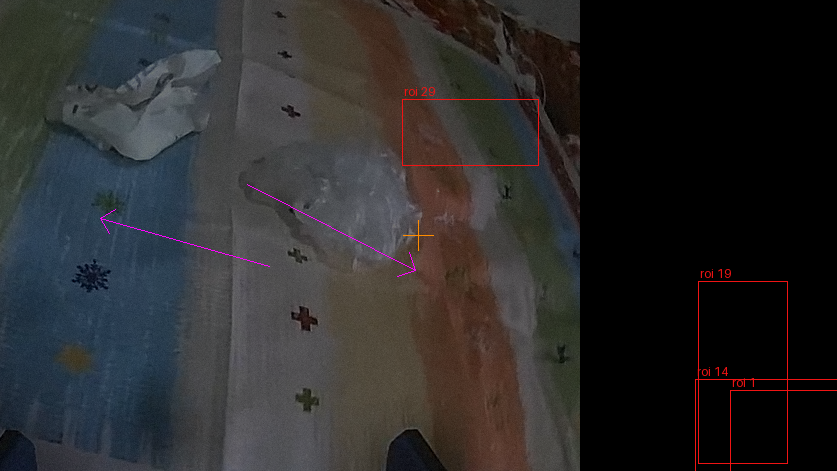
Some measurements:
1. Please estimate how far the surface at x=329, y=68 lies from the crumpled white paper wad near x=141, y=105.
about 33.0 cm
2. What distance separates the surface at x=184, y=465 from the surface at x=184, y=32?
about 43.2 cm
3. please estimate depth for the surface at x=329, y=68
about 60.7 cm
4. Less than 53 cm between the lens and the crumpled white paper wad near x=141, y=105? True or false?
true
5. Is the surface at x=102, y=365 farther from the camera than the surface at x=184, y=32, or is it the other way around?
the surface at x=184, y=32
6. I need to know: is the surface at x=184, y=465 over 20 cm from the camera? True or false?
true
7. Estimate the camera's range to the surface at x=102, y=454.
about 24.0 cm
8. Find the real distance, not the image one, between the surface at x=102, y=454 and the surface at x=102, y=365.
about 5.1 cm
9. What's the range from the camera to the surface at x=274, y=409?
about 29.9 cm
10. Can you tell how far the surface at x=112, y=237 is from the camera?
about 32.6 cm
